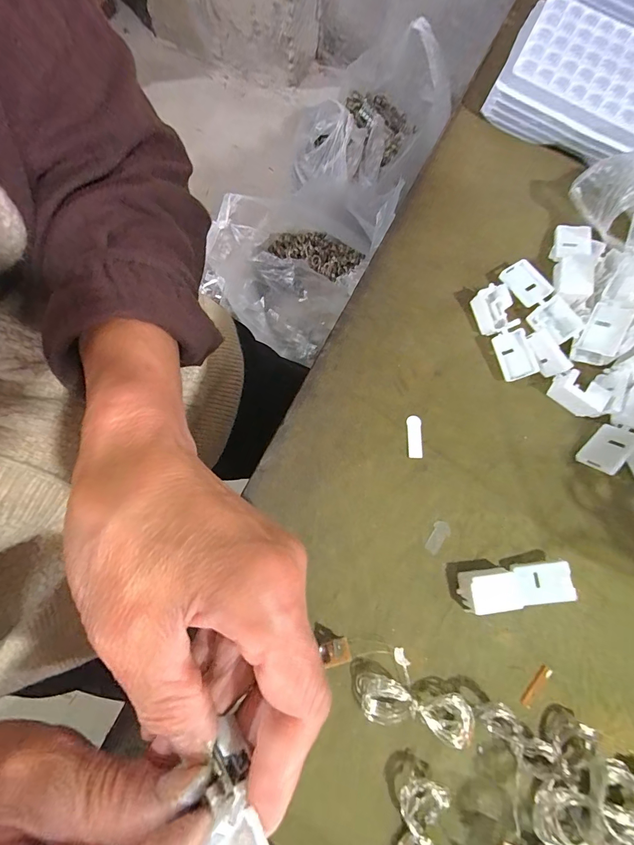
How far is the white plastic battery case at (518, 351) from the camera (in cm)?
21.1
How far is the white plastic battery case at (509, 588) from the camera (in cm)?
18.3
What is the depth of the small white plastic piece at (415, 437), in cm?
20.1
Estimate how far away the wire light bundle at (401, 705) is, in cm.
16.9
